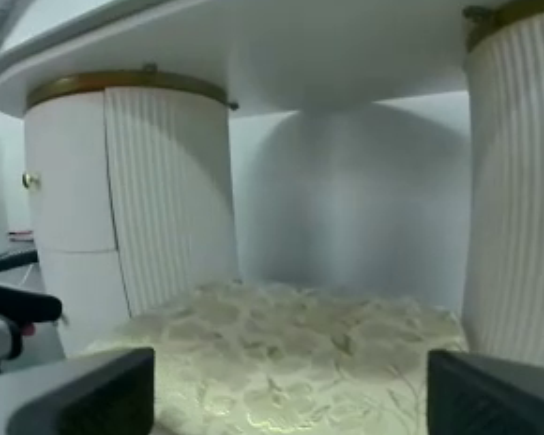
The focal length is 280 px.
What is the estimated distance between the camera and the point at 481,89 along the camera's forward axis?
0.807 feet

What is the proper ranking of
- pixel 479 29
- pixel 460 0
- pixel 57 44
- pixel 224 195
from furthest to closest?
pixel 224 195 → pixel 57 44 → pixel 479 29 → pixel 460 0

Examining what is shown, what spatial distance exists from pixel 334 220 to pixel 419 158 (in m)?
0.260

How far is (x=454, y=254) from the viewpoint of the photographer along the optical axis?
1.937 ft

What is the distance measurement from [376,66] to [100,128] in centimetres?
41.4

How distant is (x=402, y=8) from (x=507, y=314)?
32.6cm

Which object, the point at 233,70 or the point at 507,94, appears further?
the point at 233,70

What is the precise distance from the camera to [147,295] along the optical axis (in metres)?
0.406

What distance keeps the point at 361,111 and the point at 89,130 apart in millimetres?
576

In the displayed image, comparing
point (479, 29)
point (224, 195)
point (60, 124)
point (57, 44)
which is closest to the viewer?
point (479, 29)

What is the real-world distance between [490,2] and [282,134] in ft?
1.985

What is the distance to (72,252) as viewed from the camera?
0.370 meters

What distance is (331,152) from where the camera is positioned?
0.702m

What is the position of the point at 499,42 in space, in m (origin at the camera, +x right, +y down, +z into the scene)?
(0.214, -0.167, 0.195)

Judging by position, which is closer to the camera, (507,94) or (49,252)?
(507,94)

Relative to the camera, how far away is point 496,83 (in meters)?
0.215

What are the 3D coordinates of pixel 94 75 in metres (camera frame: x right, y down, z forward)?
(-0.247, -0.194, 0.334)

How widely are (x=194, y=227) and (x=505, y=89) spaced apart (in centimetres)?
44.6

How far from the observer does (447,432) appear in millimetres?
62

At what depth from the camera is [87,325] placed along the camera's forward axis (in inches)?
15.27

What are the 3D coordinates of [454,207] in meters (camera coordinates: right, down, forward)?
(0.419, -0.023, 0.578)

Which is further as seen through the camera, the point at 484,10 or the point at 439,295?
the point at 439,295

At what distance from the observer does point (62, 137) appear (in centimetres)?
34.6
